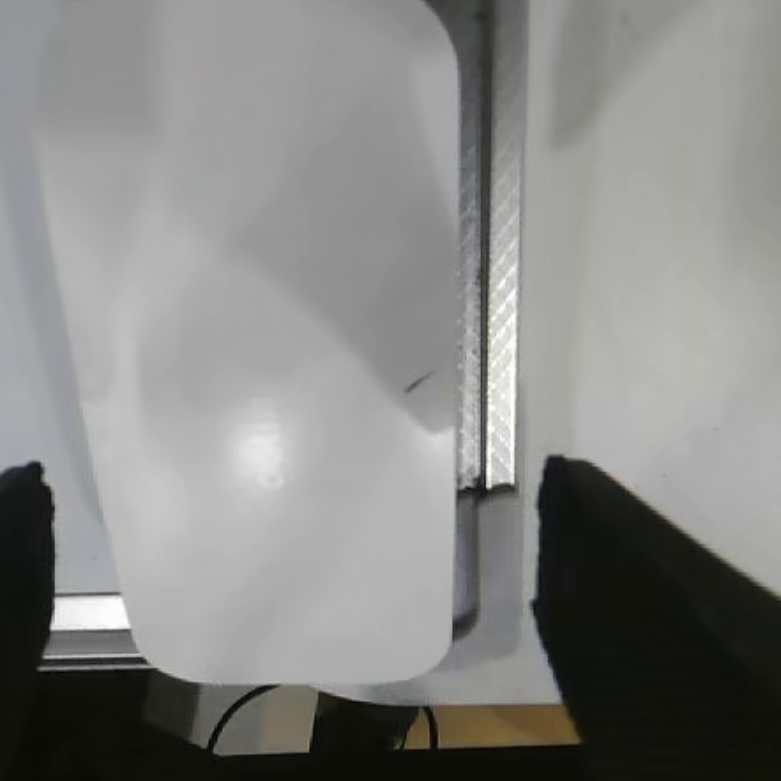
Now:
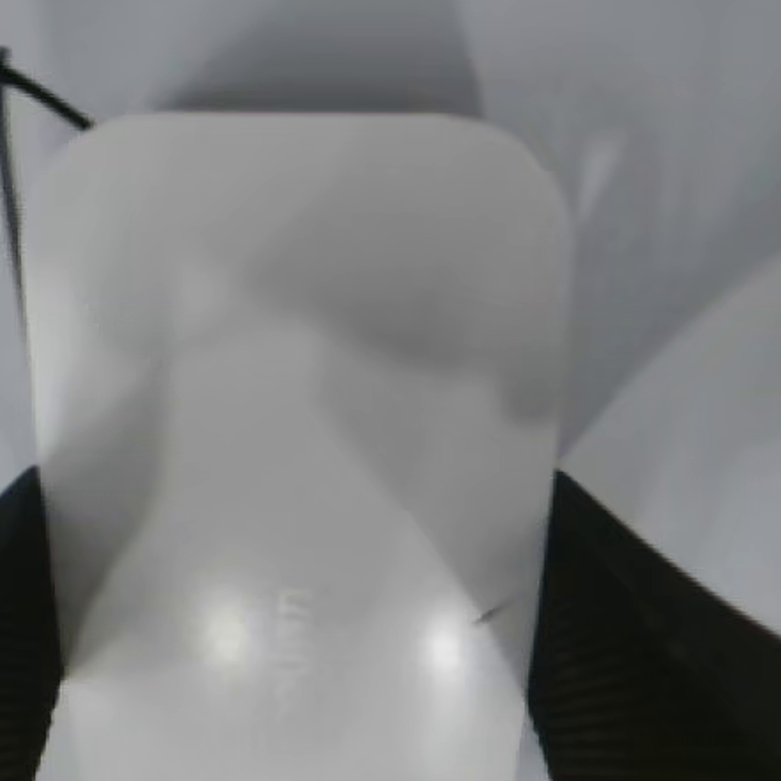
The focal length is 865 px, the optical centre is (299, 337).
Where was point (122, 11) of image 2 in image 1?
out of view
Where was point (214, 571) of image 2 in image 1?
out of view
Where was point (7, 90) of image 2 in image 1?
out of view
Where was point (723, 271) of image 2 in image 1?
out of view
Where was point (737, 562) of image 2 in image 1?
out of view
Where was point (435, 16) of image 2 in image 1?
out of view
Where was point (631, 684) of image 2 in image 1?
on the gripper
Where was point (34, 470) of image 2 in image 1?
on the gripper
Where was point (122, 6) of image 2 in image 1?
out of view
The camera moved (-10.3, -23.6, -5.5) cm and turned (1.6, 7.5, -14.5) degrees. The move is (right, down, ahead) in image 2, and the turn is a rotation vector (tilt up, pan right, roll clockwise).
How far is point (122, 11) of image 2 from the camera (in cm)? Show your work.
Match in image 1: out of view, so can't triangulate
Depth by eye ~ 10.2 cm
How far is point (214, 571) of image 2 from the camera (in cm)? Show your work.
Match in image 1: out of view, so can't triangulate
Depth by eye ~ 10.2 cm
